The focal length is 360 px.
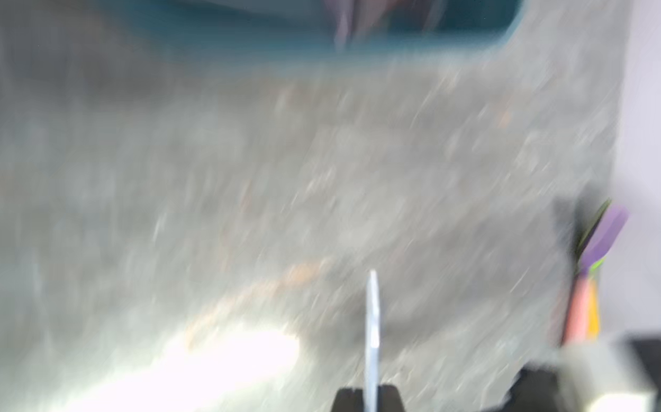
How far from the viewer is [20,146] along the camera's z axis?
0.15 metres

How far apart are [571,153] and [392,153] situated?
0.30 meters

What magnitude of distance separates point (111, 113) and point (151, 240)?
58 millimetres

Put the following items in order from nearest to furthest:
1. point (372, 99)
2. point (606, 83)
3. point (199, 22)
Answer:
point (199, 22), point (372, 99), point (606, 83)

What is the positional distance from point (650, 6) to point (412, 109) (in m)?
0.49

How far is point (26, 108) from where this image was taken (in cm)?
15.2

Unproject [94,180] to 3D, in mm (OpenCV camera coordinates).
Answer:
(-104, -10, 167)

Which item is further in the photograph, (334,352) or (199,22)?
(334,352)

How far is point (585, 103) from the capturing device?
0.42m

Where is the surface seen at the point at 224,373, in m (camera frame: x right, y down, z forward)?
(-0.060, 0.091, 0.211)

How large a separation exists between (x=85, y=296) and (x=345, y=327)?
15.5 centimetres

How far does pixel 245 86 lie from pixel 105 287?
4.52 inches

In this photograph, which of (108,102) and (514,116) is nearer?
(108,102)

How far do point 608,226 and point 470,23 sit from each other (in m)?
0.36

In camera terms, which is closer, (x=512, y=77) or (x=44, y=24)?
(x=44, y=24)

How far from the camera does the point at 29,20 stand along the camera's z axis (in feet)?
0.49

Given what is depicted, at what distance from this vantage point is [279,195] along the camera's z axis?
0.21 meters

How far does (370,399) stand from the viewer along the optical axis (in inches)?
3.32

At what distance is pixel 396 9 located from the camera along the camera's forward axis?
0.24 meters

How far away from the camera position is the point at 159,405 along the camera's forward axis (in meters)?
0.19

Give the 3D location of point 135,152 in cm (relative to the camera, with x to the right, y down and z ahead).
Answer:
(-9.0, -2.3, 17.3)

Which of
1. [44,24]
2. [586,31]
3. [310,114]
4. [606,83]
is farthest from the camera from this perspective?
[606,83]

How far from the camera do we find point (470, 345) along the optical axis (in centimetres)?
34.7
